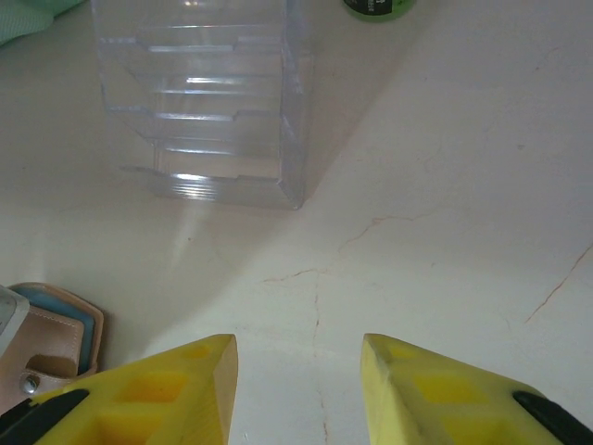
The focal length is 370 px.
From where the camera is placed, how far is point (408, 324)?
222mm

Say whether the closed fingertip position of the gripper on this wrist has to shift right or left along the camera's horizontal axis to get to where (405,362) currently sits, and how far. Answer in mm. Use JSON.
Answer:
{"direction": "right", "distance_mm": 21}

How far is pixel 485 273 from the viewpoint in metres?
0.208

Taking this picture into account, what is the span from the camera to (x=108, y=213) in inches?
10.37

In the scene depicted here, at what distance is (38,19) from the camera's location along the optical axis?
0.720 feet

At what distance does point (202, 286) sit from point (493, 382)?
21.2 cm

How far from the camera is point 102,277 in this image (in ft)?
0.890

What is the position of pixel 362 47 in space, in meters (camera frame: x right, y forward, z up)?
(0.039, 0.210, 0.101)

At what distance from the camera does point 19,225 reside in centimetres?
28.4

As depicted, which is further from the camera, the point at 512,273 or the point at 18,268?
the point at 18,268

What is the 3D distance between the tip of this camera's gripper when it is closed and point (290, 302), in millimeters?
145

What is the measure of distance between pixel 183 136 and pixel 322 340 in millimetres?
163

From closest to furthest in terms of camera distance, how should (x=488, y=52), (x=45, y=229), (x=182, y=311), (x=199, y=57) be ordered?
1. (x=488, y=52)
2. (x=199, y=57)
3. (x=182, y=311)
4. (x=45, y=229)

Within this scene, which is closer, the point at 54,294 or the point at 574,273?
the point at 574,273

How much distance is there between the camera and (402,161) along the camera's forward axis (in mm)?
212

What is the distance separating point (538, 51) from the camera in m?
0.190

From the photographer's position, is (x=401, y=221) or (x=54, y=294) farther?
(x=54, y=294)

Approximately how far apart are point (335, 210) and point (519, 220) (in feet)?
0.336

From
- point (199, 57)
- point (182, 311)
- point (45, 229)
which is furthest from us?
point (45, 229)

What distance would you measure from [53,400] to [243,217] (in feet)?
0.595

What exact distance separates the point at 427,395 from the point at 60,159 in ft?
0.958

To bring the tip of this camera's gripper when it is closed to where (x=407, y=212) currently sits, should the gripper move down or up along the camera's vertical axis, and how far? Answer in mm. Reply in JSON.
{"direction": "up", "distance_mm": 39}

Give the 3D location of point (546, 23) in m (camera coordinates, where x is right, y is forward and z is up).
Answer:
(0.131, 0.187, 0.103)

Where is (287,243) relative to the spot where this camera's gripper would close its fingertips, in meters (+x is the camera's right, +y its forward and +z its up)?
(-0.006, 0.140, 0.020)

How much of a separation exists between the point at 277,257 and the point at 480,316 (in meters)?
0.126

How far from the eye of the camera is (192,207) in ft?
0.811

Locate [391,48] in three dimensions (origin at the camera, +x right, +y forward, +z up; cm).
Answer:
(5.5, 20.7, 9.9)
